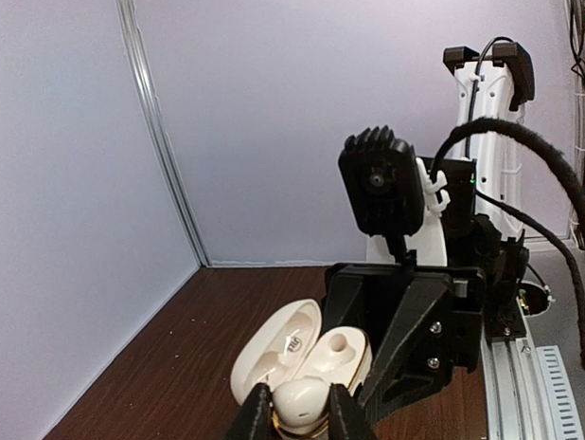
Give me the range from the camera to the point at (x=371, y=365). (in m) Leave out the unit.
0.117
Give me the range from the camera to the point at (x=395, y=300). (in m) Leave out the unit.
0.165
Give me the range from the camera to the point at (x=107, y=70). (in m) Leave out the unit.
0.659
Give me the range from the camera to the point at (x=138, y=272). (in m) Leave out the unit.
0.727
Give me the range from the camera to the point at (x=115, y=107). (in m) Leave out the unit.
0.688
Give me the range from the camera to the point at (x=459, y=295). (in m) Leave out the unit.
0.155
